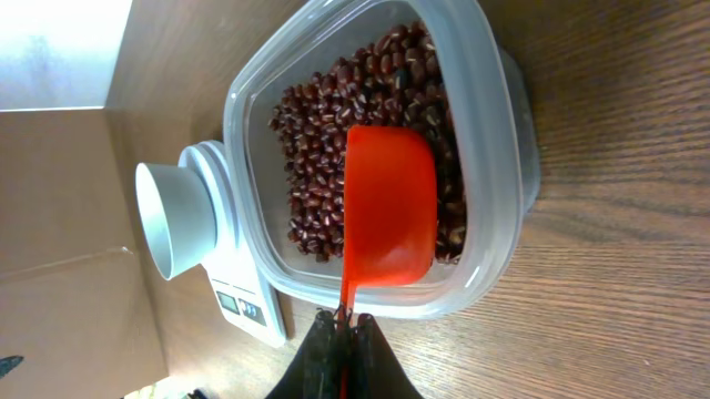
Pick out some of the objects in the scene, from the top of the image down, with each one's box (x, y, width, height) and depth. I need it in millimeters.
clear plastic container: [224, 0, 316, 318]; 89 mm
dark red bean: [389, 24, 19, 18]; 131 mm
dark red bean: [418, 35, 17, 16]; 124 mm
dark red bean: [405, 48, 19, 15]; 129 mm
dark red bean: [381, 54, 12, 20]; 139 mm
dark red bean: [366, 54, 15, 20]; 144 mm
dark red bean: [426, 55, 14, 21]; 123 mm
dark red bean: [410, 60, 16, 26]; 128 mm
dark red bean: [337, 65, 16, 19]; 156 mm
dark red bean: [353, 65, 12, 19]; 152 mm
dark red bean: [321, 75, 15, 20]; 166 mm
cardboard box: [0, 110, 168, 288]; 951 mm
white digital scale: [135, 141, 150, 206]; 330 mm
white cup: [135, 163, 81, 117]; 322 mm

